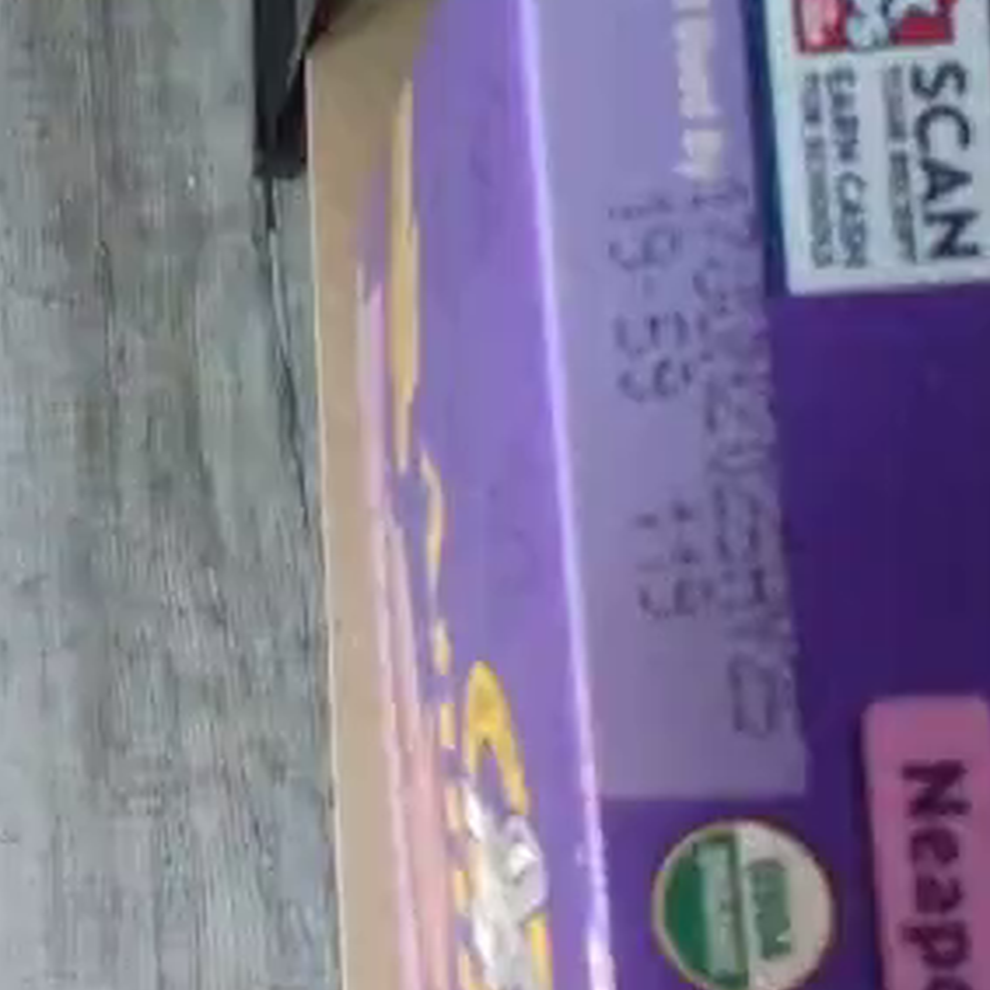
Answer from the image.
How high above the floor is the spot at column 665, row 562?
27.4 cm
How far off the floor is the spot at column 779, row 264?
27.5 cm
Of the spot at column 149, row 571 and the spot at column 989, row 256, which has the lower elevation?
The spot at column 149, row 571
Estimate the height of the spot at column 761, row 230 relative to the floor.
27.5 cm
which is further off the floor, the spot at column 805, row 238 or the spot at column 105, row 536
The spot at column 805, row 238
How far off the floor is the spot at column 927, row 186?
27.6 cm
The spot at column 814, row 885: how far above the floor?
27.4 cm
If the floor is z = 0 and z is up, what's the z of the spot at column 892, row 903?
27.5 cm
